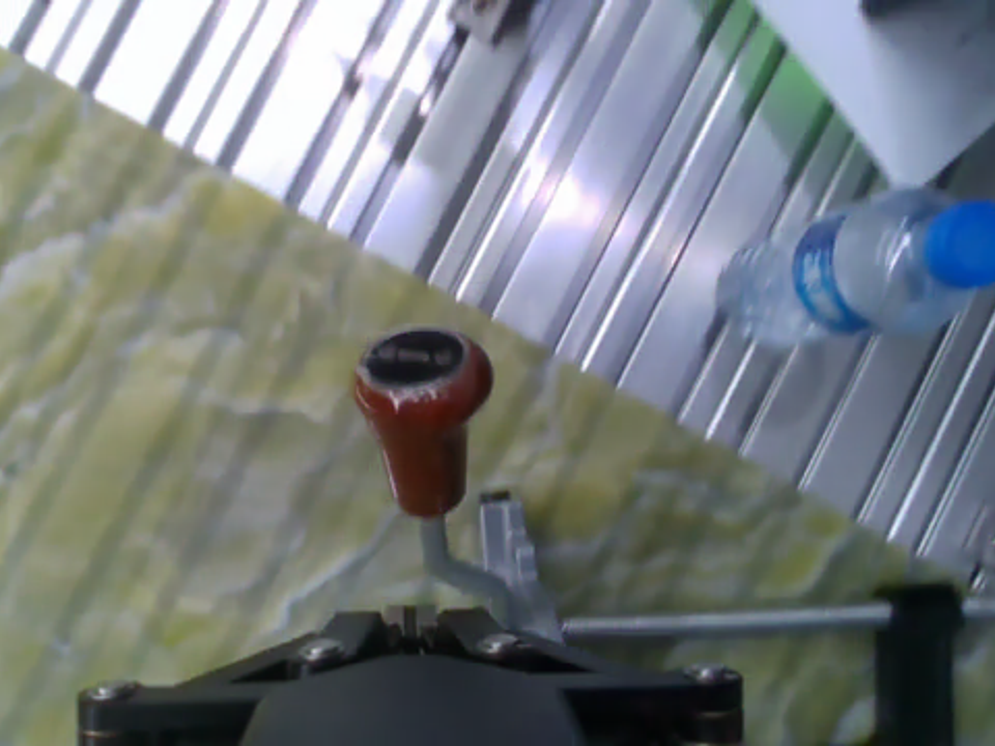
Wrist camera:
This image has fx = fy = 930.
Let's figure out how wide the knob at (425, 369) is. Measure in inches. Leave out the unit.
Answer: 1.4
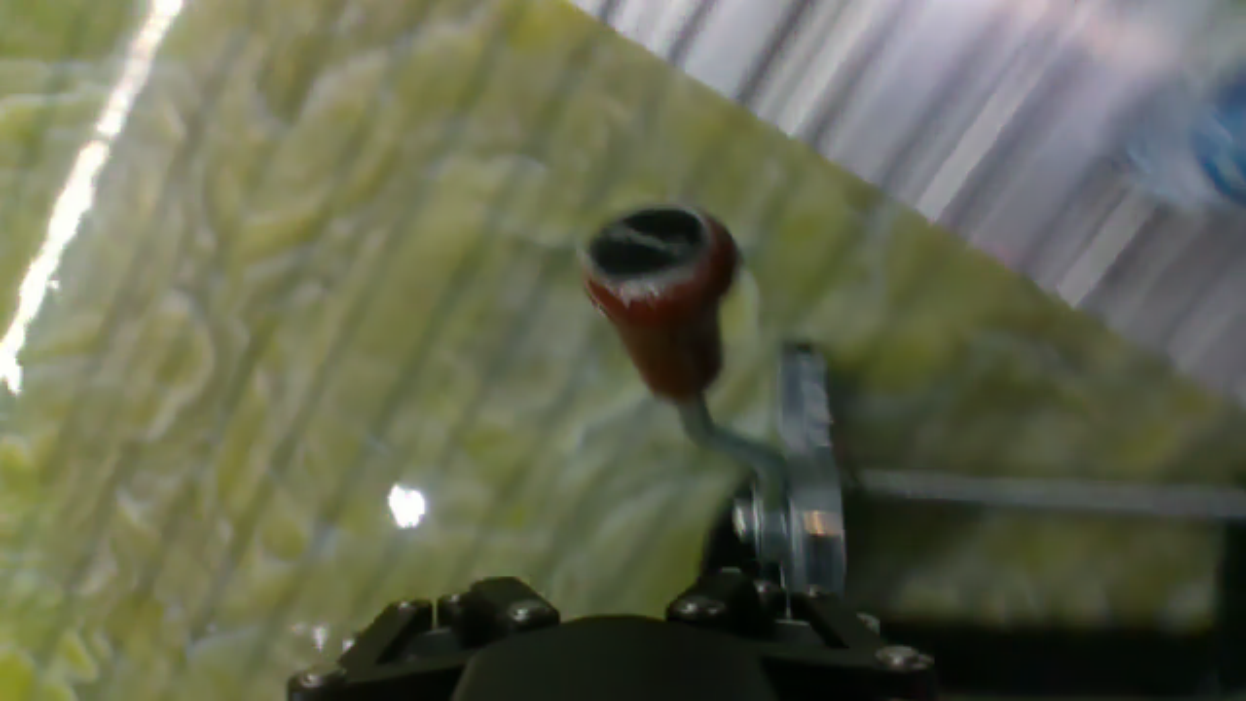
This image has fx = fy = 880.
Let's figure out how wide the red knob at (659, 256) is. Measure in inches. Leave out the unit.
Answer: 1.5
